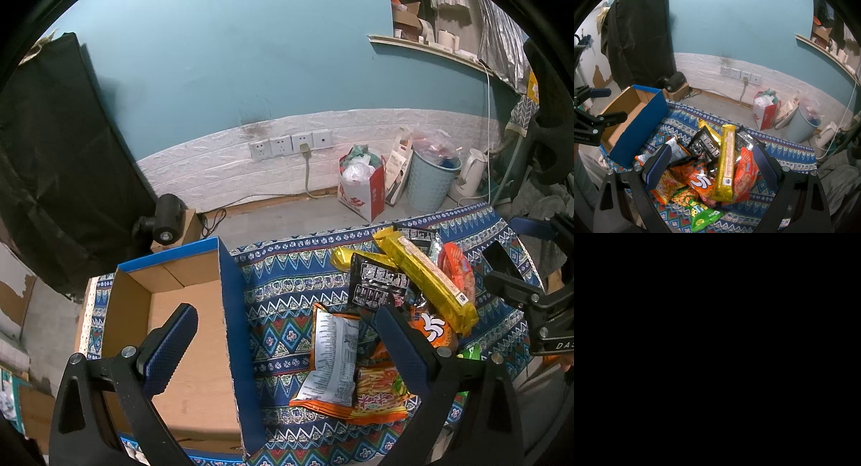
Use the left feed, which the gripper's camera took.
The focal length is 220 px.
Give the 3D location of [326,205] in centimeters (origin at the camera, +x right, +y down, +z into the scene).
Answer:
(18.9, -16.7, 100.1)

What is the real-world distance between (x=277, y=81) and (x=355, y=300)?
0.732 meters

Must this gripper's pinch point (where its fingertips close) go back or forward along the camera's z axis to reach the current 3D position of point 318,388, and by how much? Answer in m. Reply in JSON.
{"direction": "forward", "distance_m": 0.087}

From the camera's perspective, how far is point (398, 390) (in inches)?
8.24

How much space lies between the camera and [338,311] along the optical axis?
1.107ft

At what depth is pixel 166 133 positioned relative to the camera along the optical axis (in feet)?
2.303

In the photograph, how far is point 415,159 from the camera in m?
0.755

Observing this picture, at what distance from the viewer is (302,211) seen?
1.005 m

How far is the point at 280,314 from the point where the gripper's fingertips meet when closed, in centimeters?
21.4

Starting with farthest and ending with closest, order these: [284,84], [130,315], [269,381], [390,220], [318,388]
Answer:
[390,220] > [284,84] > [130,315] > [269,381] > [318,388]

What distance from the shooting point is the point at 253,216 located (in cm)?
102.7

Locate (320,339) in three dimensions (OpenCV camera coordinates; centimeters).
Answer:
(4.6, 12.9, 27.1)

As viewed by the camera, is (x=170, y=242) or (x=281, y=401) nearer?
(x=281, y=401)

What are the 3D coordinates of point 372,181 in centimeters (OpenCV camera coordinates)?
(31.7, -21.8, 73.6)

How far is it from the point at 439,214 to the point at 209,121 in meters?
0.801

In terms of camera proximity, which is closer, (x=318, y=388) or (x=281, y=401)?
(x=318, y=388)

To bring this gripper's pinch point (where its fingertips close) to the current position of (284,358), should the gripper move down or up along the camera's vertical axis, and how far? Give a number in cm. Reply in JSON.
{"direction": "down", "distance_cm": 13.3}

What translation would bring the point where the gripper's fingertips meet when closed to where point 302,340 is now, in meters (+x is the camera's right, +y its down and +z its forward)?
(0.025, 0.111, 0.170)

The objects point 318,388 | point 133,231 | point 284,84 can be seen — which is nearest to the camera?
point 318,388

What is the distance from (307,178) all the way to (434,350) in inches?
38.07

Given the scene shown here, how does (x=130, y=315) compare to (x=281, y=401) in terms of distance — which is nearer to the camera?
(x=281, y=401)

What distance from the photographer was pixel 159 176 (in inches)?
33.13

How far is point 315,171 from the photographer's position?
37.13 inches

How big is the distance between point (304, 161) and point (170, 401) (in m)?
0.929

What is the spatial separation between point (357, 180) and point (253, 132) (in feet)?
1.423

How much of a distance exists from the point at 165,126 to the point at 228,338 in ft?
2.705

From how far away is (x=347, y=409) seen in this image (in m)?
0.216
